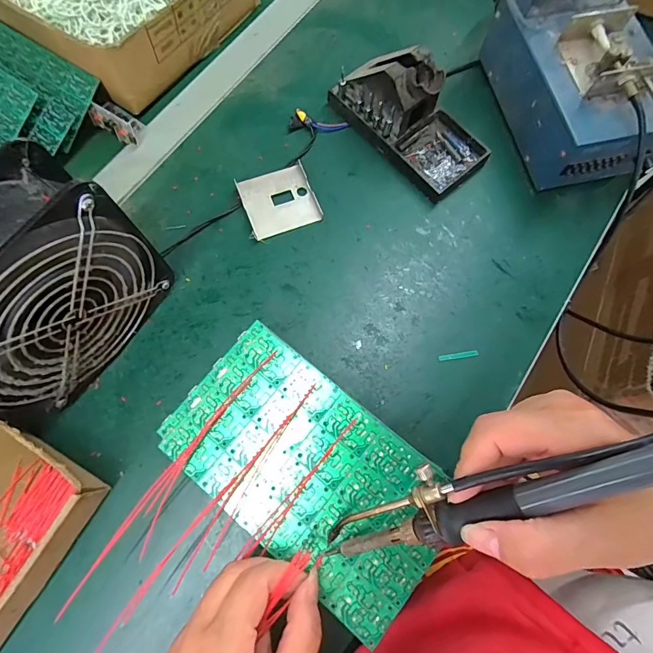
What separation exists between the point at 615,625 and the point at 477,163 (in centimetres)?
37.0

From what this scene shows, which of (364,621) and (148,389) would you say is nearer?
(364,621)

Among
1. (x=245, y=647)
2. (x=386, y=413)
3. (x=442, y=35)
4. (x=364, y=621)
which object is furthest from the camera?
(x=442, y=35)

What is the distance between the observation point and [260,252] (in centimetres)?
37.4

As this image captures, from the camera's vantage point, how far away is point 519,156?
1.354ft

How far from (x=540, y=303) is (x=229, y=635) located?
345 millimetres

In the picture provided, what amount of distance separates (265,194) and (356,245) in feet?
0.33

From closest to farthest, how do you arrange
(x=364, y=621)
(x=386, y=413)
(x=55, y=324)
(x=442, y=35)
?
1. (x=364, y=621)
2. (x=55, y=324)
3. (x=386, y=413)
4. (x=442, y=35)

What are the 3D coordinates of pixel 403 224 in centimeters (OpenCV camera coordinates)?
(7.5, -10.0, 38.6)

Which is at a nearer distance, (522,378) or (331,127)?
(522,378)

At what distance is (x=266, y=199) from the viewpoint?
15.14 inches

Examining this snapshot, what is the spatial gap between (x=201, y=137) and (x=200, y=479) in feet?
1.11

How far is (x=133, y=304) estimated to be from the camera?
318 mm

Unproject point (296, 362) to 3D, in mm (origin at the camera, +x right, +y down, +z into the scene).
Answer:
(-21, 25, 272)

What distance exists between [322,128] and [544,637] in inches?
17.14

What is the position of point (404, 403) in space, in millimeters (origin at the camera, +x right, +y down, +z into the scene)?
(67, 65, 338)

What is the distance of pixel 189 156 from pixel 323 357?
0.25 meters

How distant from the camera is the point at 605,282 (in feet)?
2.37

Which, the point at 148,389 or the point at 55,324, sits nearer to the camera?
the point at 55,324

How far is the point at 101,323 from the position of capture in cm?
29.9

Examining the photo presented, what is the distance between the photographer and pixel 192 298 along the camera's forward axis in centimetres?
36.0

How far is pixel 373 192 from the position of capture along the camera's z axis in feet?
1.30

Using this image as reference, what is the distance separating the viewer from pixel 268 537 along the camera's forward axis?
0.796ft
